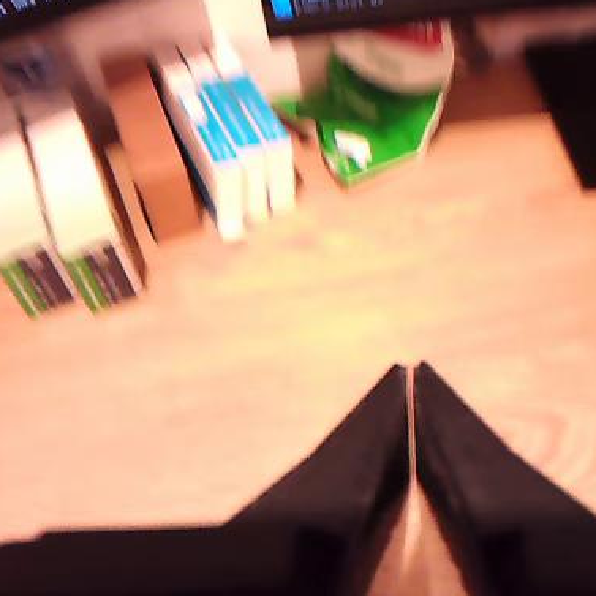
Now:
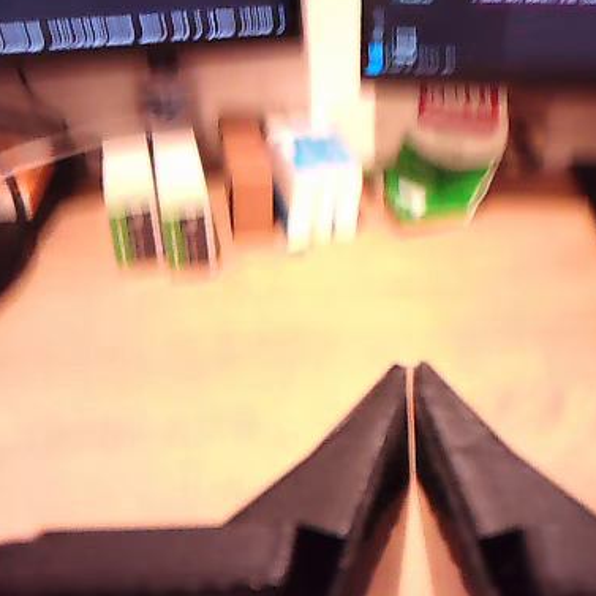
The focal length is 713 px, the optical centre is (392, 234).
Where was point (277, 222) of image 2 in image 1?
[202, 211]
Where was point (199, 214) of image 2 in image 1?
[106, 245]
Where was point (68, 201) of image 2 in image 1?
out of view
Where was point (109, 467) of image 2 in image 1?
out of view
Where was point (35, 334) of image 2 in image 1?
out of view
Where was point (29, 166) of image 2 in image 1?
out of view
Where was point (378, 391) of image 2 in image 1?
on the gripper
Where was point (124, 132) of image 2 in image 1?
out of view
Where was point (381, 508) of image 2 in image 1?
on the gripper
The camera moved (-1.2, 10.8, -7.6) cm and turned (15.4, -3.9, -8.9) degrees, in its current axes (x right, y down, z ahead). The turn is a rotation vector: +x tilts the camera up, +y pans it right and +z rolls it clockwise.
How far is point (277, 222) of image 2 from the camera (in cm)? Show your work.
In image 1: (202, 211)
Lens distortion: small
Corrected for the turn = (202, 211) rotated by (-15.4, 3.9, 8.9) degrees = (240, 378)
Shift in y = 378 − 222 = 156 px
Pixels from centre = 378 − 234 = 144 px
Depth = (focal length × move down − pixels from centre × move ahead) / shift = (713 × 10.8 − 144 × (-7.6)) / 156 = (7700.4 − (-1094.4)) / 156 = 8794.8 / 156 = 56.4 cm
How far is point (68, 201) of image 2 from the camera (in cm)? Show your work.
In image 1: out of view, so can't triangulate
Estimated depth ≈ 57.7 cm
